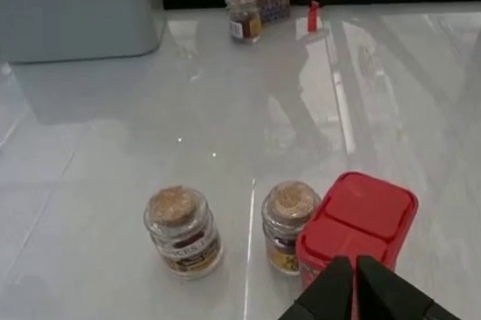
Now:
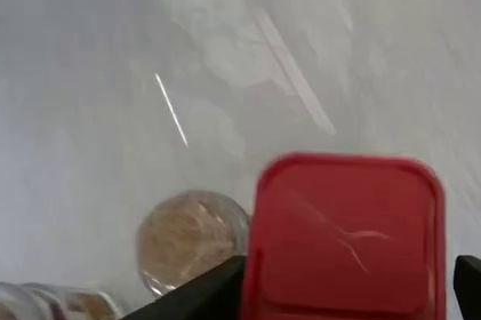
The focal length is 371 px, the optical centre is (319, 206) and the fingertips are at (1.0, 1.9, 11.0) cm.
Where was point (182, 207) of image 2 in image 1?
[296, 185]
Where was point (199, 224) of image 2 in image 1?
[301, 193]
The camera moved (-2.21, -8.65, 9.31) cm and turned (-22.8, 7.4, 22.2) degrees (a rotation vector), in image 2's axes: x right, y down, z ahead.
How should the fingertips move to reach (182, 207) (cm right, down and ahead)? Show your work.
In image 1: (296, 185)
Lens distortion: small
Without the rotation = (296, 185) rotated by (22.8, -7.4, -22.2) degrees = (205, 49)
Shift in y = 49 − 207 = -158 px
Pixels from centre = 49 − 206 = -157 px
Depth = (focal length × move down − pixels from centre × move ahead) ÷ shift = (371 × (-8.65) − (-157) × 9.31) ÷ (-158) = (-3209.15 − (-1461.67)) ÷ (-158) = -1747.48 ÷ (-158) = 11.1 cm
Right of the camera = (x − centre x) × depth ÷ focal length = (182 − 319) × 11.1 ÷ 371 = -4.1 cm
Down from the camera = (y − centre y) × depth ÷ focal length = (207 − 206) × 11.1 ÷ 371 = 0.0 cm
From the fingertips = (right, down, depth) − fingertips = (-4.1, 0.0, 11.1) − (1.0, 1.9, 11.0) = (-5.1, -1.9, 0.1) cm
Would closing now pinch that exact spot? no
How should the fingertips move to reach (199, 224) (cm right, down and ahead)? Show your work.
In image 1: (301, 193)
Lens distortion: small
Without the rotation = (301, 193) rotated by (22.8, -7.4, -22.2) degrees = (214, 56)
Shift in y = 56 − 224 = -168 px
Pixels from centre = 56 − 206 = -150 px
Depth = (focal length × move down − pixels from centre × move ahead) ÷ shift = (371 × (-8.65) − (-150) × 9.31) ÷ (-168) = (-3209.15 − (-1396.5)) ÷ (-168) = -1812.65 ÷ (-168) = 10.8 cm
Right of the camera = (x − centre x) × depth ÷ focal length = (199 − 319) × 10.8 ÷ 371 = -3.5 cm
Down from the camera = (y − centre y) × depth ÷ focal length = (224 − 206) × 10.8 ÷ 371 = 0.5 cm
From the fingertips = (right, down, depth) − fingertips = (-3.5, 0.5, 10.8) − (1.0, 1.9, 11.0) = (-4.5, -1.4, -0.2) cm
Would closing now pinch that exact spot? maybe
